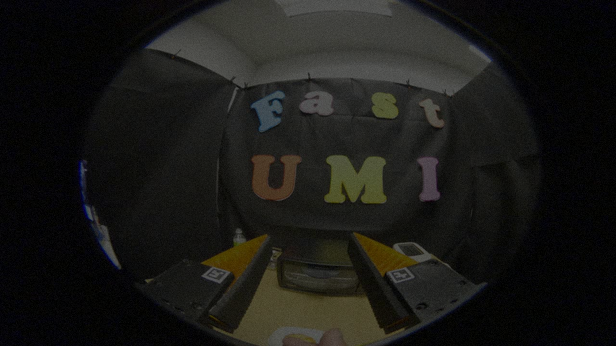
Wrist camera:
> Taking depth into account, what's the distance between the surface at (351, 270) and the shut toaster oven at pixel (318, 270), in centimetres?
Approx. 9.9 centimeters
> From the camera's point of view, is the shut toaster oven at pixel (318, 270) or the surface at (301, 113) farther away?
The surface at (301, 113)
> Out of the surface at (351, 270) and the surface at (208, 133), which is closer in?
The surface at (351, 270)
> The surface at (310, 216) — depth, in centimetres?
Approx. 83.2 centimeters
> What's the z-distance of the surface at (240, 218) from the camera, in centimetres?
Approx. 88.0 centimeters
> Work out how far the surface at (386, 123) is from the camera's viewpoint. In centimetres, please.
Approx. 88.2 centimeters
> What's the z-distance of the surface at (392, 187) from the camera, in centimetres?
Approx. 80.4 centimeters
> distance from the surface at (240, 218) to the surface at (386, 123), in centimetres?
Approx. 118.0 centimeters
